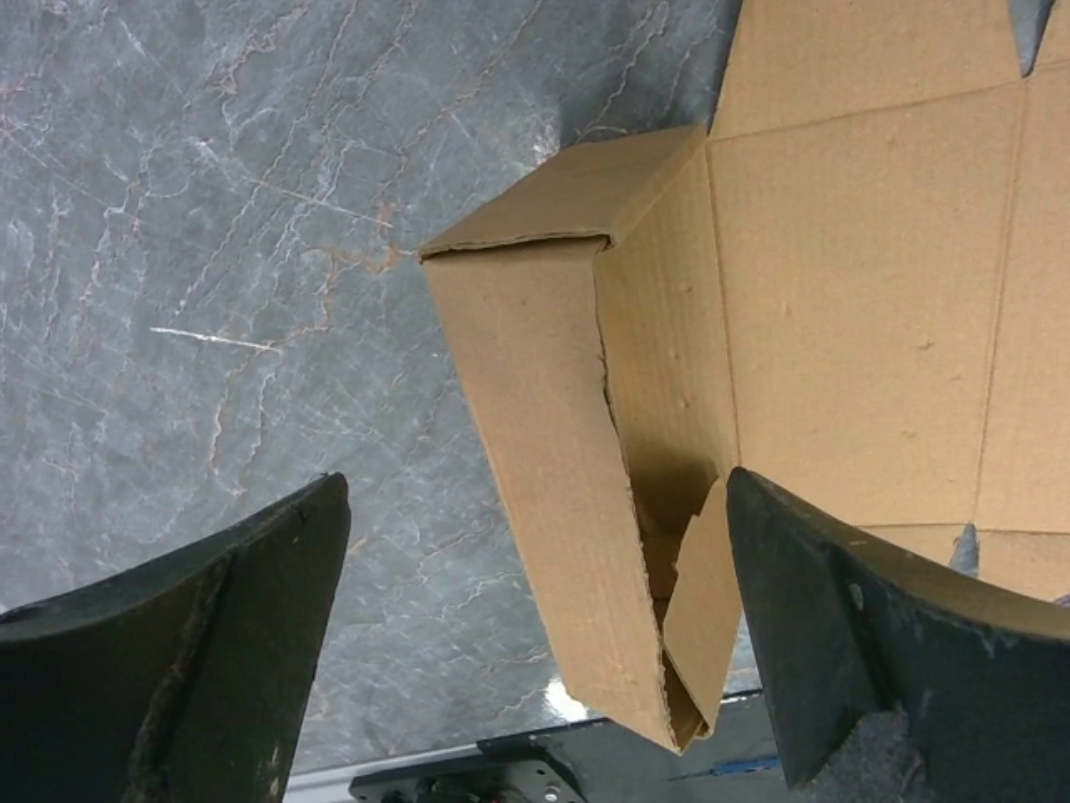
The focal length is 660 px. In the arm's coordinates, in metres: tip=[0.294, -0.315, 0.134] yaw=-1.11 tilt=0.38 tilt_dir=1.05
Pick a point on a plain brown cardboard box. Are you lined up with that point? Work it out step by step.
Plain brown cardboard box: at (811, 293)
Where the gripper would land: (553, 436)
Offset right in the image ≈ 0.073 m
Offset up in the image ≈ 0.006 m
Image right, in the arm's axes = (cos(yaw), sin(yaw)) = (cos(-1.11), sin(-1.11)) = (0.445, -0.896)
Image up, in the arm's axes = (-sin(yaw), cos(yaw)) = (0.896, 0.445)
Move = offset right · image right + offset up · image up = 0.073 · (0.445, -0.896) + 0.006 · (0.896, 0.445) = (0.038, -0.063) m
New position = tip + move = (0.294, -0.315) + (0.038, -0.063) = (0.332, -0.378) m
Length of the move = √(0.038² + (-0.063)²) = 0.074 m
Lined up (within 0.02 m)? 0.074 ≥ 0.02, so no
